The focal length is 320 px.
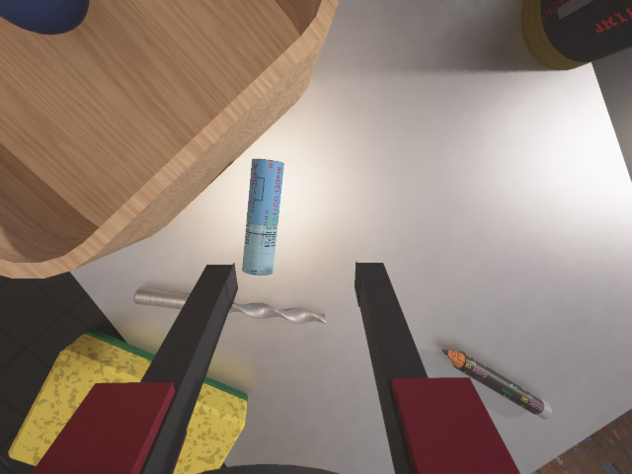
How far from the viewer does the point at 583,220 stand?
225 millimetres

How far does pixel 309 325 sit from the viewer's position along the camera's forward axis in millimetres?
210

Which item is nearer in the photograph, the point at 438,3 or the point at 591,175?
the point at 438,3

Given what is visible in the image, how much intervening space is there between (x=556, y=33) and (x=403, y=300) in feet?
0.586

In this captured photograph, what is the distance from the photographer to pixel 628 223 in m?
0.230

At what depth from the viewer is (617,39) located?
0.533 ft

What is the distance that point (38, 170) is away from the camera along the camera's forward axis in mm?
171

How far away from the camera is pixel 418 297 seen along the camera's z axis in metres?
0.217

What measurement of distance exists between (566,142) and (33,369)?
36.7cm

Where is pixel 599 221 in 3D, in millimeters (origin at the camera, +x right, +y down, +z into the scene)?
(202, -11, 227)

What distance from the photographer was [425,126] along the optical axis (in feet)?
0.653

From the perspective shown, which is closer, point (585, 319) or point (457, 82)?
point (457, 82)

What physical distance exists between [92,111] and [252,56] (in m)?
0.090

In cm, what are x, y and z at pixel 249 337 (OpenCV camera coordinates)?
(-4.3, 6.5, 20.6)

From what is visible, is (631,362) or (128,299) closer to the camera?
(128,299)

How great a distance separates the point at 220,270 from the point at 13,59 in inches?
5.89

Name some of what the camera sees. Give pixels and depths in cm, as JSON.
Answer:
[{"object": "marker", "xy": [499, 383], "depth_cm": 22.3}, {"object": "battery", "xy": [263, 216], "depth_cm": 17.6}, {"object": "sponge", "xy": [126, 364], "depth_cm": 17.9}]

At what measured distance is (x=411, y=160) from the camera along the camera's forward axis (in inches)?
7.92
